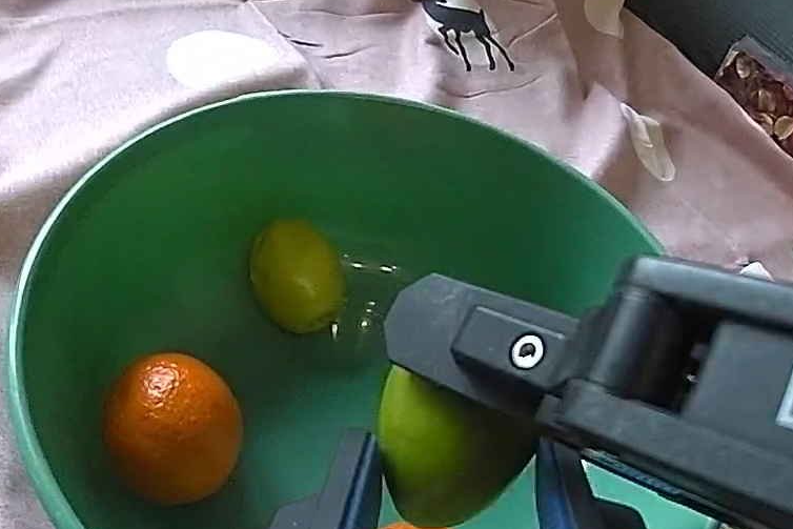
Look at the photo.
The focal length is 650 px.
Prompt: If someone looks at a mirrored copy of this photo, which side, right or left, should they search for the orange @ (173, 428)?
Response: right

Prompt: In image pixel coordinates, with x growing rightward, does the orange @ (173, 428) have a smaller x value than the yellow-green lemon?
Response: yes

Prompt: Which image half, right or left, should the arm drop a lid in so it is on the other side from the part of the pink cloth @ (44, 23)?
Response: right

